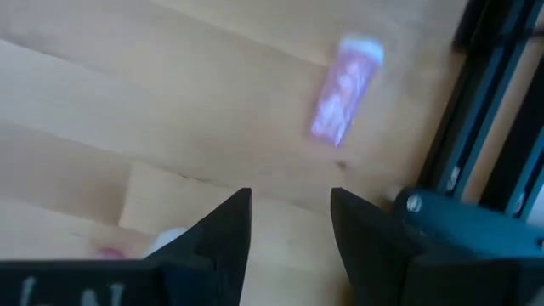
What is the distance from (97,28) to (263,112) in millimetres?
110

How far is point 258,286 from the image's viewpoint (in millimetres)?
195

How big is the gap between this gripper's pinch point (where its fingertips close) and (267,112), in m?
0.080

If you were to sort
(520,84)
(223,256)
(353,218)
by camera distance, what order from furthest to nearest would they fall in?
1. (520,84)
2. (353,218)
3. (223,256)

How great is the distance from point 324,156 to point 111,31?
0.151m

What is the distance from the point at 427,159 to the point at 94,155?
0.721 ft

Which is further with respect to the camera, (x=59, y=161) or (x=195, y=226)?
(x=59, y=161)

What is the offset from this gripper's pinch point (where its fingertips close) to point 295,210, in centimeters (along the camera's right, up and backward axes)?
(0.5, -2.2, -7.8)

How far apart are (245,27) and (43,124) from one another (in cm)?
13.7

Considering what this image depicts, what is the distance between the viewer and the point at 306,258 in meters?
0.194

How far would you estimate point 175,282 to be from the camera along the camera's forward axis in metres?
0.038

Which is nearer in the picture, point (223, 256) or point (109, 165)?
point (223, 256)

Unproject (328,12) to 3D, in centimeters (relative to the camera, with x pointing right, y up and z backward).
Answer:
(3.5, 8.5, -16.8)

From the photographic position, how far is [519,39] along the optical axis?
6.45 inches

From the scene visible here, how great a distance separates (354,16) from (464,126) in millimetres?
99

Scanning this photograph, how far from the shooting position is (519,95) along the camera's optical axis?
0.606 ft

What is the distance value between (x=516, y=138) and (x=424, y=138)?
0.064 meters

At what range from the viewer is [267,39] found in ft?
0.551

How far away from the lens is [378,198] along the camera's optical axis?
0.190 metres

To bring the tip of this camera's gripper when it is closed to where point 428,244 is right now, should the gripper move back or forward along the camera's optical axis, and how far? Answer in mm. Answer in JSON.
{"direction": "back", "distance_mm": 47}

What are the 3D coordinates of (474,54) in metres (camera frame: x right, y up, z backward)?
(0.132, 0.063, -0.177)

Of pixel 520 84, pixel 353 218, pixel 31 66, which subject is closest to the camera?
pixel 353 218

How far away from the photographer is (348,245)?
0.314ft

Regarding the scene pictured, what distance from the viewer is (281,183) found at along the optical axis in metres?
0.184

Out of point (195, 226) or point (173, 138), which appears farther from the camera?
point (173, 138)

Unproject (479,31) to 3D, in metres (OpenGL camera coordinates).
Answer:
(0.134, 0.077, -0.174)

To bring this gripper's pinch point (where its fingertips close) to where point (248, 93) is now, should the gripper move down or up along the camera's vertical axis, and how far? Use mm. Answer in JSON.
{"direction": "up", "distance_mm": 54}
